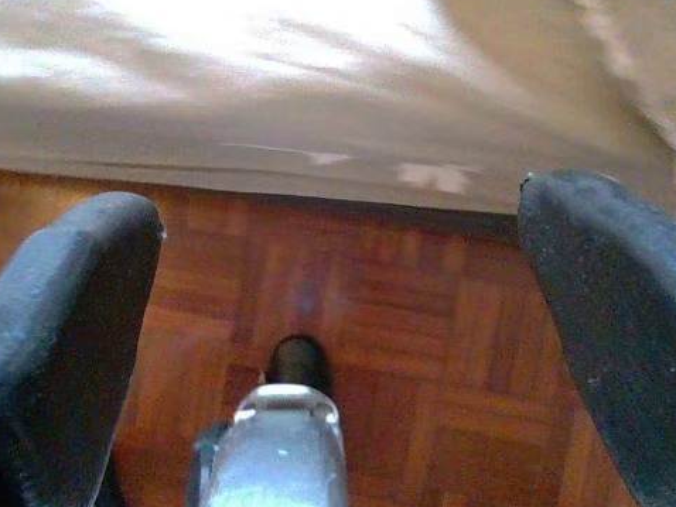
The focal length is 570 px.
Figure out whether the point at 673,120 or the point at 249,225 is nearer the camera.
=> The point at 673,120.
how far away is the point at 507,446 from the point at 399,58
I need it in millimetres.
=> 567 millimetres.
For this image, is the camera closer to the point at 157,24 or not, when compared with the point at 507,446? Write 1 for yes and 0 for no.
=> 1
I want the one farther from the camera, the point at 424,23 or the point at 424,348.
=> The point at 424,348.
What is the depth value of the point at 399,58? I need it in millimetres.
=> 272 millimetres.
